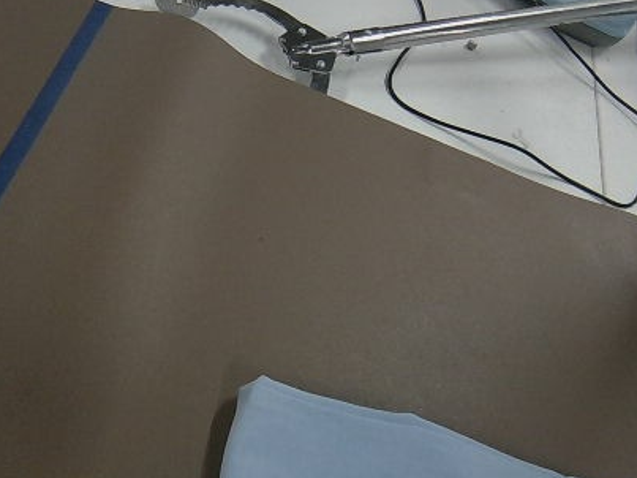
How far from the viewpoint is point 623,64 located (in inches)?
30.92

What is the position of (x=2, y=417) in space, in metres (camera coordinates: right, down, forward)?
(-0.117, 0.066, 0.260)

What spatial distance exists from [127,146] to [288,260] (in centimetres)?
9.6

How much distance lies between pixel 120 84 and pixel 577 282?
10.53 inches

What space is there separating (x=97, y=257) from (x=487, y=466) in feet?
0.64

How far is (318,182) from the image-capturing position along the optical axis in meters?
0.39

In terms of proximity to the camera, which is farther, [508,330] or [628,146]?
[628,146]

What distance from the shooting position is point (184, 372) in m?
0.30

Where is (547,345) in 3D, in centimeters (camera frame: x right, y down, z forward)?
(11.5, 5.4, 38.3)

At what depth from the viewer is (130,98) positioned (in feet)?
1.22

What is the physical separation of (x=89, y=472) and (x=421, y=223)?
216mm

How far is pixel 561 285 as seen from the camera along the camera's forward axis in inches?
16.20

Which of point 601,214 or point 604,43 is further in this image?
point 604,43

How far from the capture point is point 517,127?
0.66m

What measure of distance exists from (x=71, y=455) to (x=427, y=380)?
16.3 cm

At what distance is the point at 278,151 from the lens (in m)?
0.39

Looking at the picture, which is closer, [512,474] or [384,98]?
[512,474]

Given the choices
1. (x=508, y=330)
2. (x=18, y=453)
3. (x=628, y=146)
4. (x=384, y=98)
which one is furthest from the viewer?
(x=628, y=146)

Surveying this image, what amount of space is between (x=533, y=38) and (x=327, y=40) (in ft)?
0.85

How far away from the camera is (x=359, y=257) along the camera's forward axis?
1.214 feet

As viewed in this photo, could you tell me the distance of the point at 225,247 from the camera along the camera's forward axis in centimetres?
34.2

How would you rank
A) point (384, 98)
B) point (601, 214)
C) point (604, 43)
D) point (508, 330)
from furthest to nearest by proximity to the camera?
point (604, 43) → point (384, 98) → point (601, 214) → point (508, 330)

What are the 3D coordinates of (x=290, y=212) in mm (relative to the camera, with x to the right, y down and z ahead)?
(-14, -13, 369)
